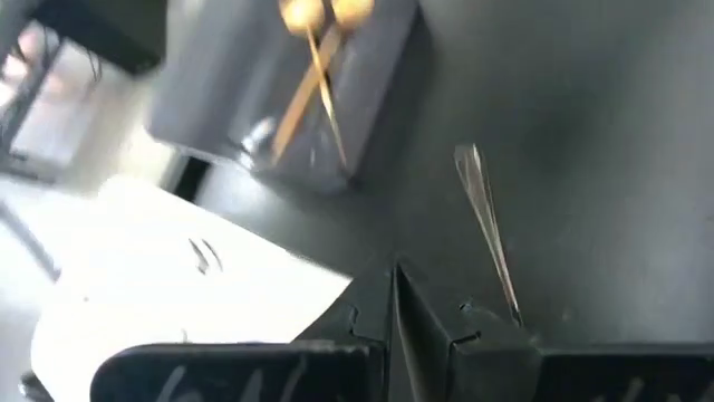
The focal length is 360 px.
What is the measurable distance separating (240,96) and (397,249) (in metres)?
0.200

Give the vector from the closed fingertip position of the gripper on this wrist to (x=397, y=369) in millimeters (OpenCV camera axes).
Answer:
(11, 73, 92)

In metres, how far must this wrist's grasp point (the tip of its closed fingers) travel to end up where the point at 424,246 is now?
0.109

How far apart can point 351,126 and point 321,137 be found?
0.031 meters

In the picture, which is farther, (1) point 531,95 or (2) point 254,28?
(2) point 254,28

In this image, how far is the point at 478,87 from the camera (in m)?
0.228

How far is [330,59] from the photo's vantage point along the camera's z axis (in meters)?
0.285

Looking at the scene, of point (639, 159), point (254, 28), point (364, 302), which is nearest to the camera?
point (364, 302)

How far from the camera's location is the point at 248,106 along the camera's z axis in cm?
31.7

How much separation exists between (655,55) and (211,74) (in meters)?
0.298

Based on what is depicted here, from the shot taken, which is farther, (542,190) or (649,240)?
(542,190)

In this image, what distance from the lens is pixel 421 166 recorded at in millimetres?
231

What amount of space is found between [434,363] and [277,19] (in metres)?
0.328

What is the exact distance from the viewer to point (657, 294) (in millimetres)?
160

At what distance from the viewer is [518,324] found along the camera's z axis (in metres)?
0.181

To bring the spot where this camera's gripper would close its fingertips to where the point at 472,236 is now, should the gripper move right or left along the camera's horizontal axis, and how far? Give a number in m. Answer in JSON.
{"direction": "right", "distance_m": 0.053}

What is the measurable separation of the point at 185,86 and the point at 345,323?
10.78 inches

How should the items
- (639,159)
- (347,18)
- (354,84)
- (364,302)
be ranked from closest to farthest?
(364,302), (639,159), (354,84), (347,18)

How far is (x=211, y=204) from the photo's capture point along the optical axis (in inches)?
12.20

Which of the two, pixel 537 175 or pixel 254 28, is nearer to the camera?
pixel 537 175

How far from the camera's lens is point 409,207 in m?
0.226

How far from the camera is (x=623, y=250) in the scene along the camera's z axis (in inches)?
6.69

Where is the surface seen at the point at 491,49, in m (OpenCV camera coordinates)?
(0.085, -0.100, 0.232)

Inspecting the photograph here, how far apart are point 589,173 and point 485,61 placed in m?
0.096

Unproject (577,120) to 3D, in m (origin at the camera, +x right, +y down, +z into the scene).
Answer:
(0.119, -0.046, 0.196)

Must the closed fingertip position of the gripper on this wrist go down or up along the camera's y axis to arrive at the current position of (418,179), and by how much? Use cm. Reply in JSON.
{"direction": "up", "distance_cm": 3.5}

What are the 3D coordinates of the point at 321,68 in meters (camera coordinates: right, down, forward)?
(-0.030, -0.108, 0.287)
